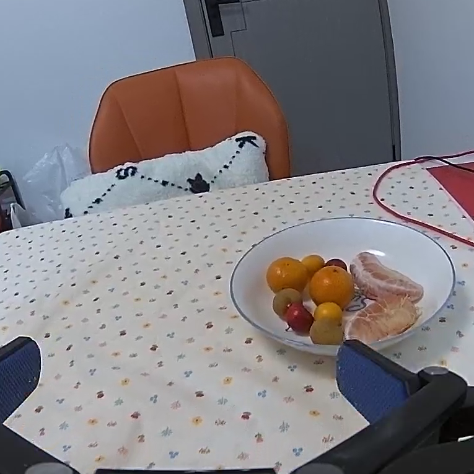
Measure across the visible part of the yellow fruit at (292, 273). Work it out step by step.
True span ≈ 4.1 cm
Edges: (265, 276), (308, 272)
Span in pixels = √((308 − 265)² + (276 − 272)²) = 43 px
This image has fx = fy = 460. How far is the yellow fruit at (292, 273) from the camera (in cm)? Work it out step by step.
Depth = focal length × true span / span in pixels = 460 × 4.1 / 43 = 43.9 cm
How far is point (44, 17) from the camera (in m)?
1.87
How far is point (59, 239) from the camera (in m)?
0.70
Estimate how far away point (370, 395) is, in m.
0.11
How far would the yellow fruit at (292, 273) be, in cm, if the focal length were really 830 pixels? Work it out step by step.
Depth = focal length × true span / span in pixels = 830 × 4.1 / 43 = 79.1 cm
